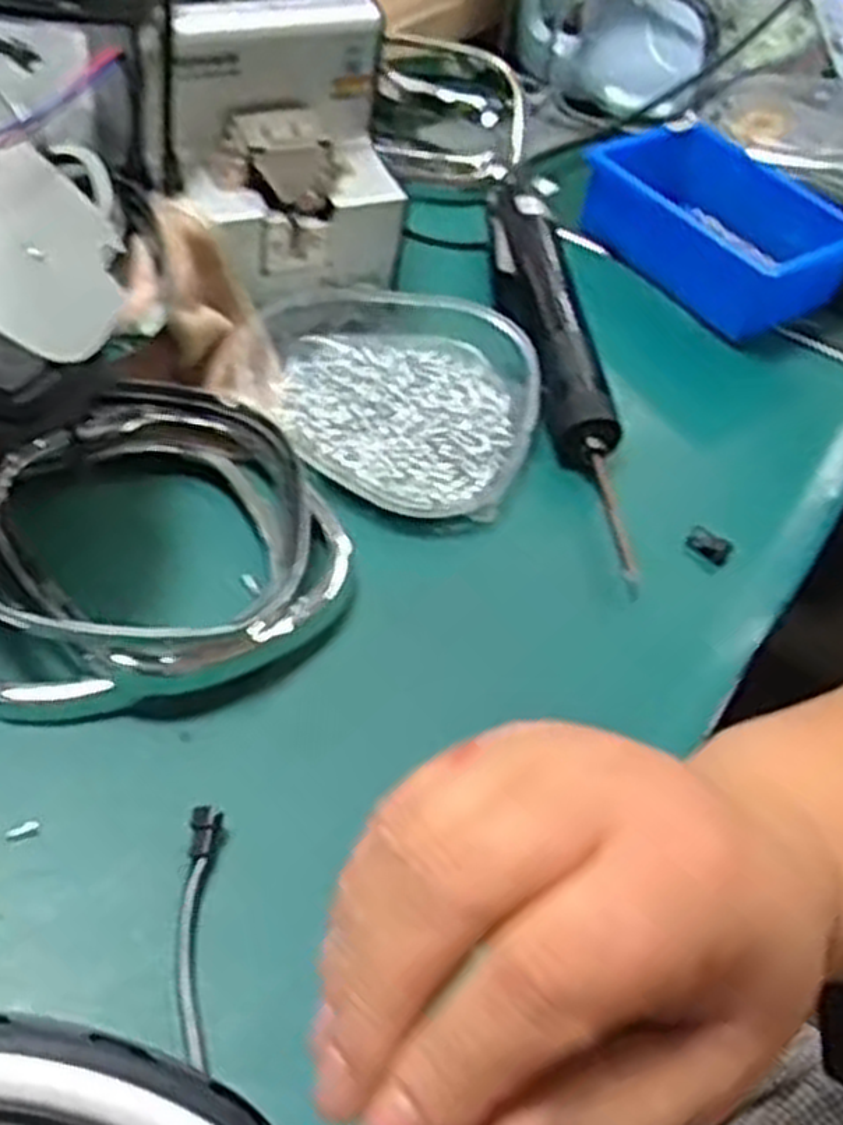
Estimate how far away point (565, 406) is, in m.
0.567
